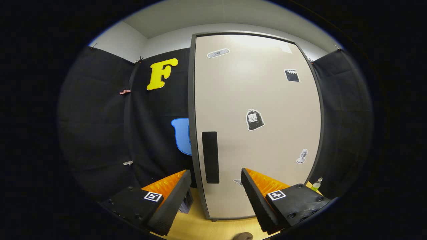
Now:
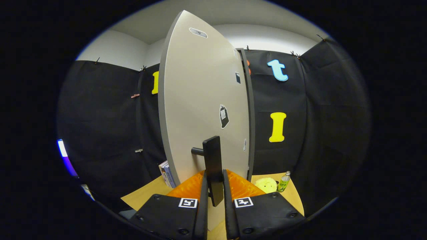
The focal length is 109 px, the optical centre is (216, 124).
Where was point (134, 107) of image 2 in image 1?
[123, 107]
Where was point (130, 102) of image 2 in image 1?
[119, 100]
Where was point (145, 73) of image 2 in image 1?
[140, 65]
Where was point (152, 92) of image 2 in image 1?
[148, 87]
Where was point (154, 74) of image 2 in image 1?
[152, 66]
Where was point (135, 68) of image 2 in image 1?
[130, 59]
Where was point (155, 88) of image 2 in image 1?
[154, 83]
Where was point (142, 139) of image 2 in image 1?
[131, 148]
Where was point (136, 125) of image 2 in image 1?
[125, 129]
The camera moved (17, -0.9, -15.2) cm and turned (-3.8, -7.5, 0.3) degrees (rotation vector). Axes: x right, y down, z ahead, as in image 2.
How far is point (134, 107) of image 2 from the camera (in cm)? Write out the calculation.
Match in image 1: (123, 107)
Lens distortion: too large to triangulate
Depth ≈ 93.2 cm
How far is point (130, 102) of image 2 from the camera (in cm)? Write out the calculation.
Match in image 1: (119, 100)
Lens distortion: too large to triangulate
Depth ≈ 87.9 cm
